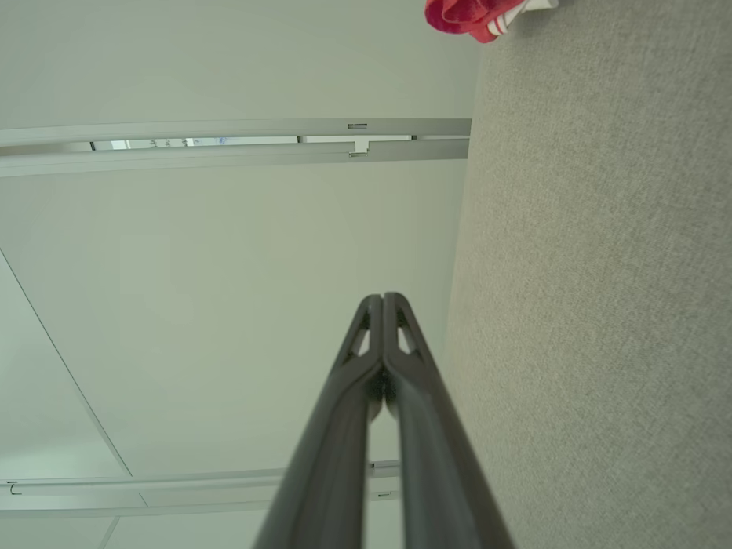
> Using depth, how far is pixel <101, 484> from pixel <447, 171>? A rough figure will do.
141 centimetres
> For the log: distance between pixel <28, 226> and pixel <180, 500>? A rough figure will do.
99 centimetres
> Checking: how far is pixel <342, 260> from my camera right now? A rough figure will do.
85 centimetres
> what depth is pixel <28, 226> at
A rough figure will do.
78 centimetres
